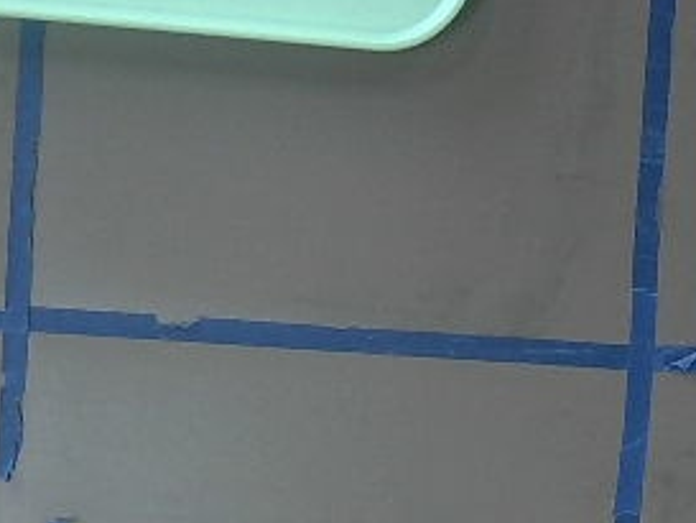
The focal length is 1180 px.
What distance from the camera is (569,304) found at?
457 millimetres

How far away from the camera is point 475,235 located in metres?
0.462

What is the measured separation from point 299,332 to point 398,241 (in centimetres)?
5.3

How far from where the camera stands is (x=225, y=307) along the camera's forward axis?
468mm

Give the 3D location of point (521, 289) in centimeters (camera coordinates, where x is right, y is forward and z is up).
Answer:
(6.7, 45.9, -1.1)

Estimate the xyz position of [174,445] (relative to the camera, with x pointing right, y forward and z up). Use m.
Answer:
(-0.068, 0.465, -0.072)

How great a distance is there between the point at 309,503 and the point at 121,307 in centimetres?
10.6

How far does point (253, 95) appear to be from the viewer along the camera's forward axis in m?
0.473

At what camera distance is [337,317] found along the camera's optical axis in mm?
464

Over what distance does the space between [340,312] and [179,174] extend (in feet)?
0.267

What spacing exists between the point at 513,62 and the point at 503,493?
167mm

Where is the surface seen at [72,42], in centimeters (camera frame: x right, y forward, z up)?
(-10.5, 48.0, 8.3)

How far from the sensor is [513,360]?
457 mm

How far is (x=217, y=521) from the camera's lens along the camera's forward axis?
0.461 metres

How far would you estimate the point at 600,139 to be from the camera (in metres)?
0.461

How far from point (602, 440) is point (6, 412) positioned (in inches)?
9.17

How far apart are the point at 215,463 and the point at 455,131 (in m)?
0.159

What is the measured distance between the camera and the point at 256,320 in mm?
466
